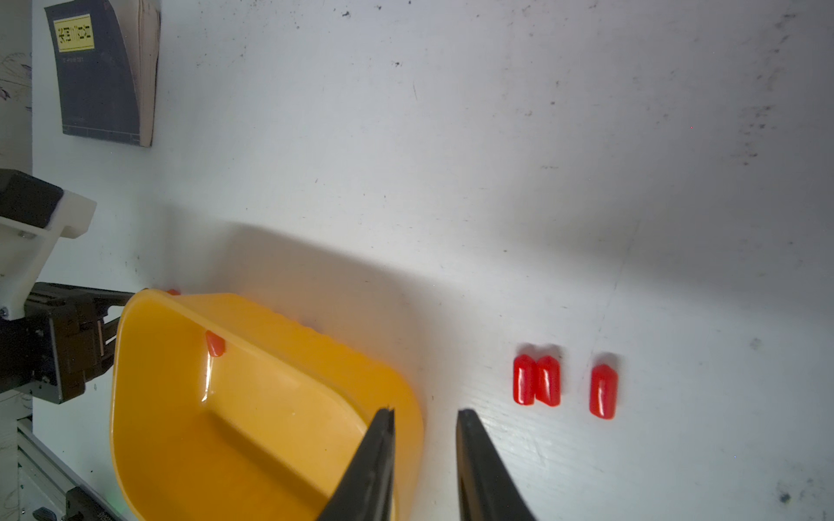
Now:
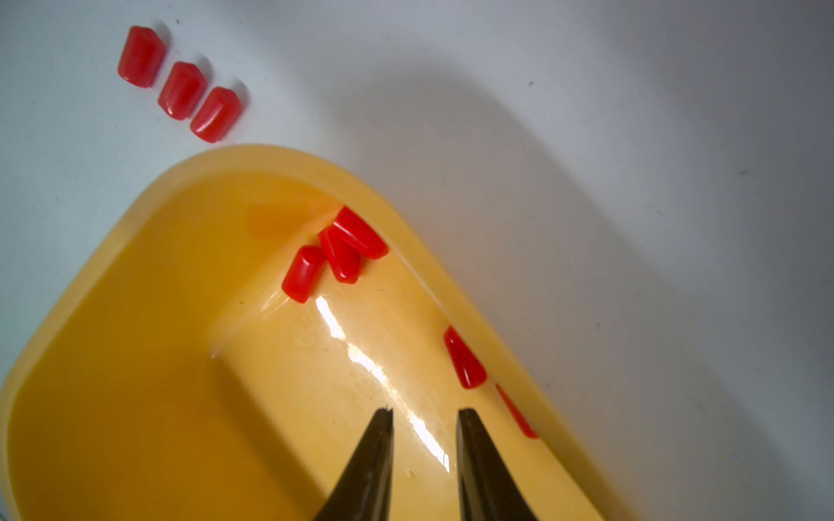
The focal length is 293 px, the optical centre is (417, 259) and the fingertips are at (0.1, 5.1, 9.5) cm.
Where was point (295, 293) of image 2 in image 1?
[219, 351]
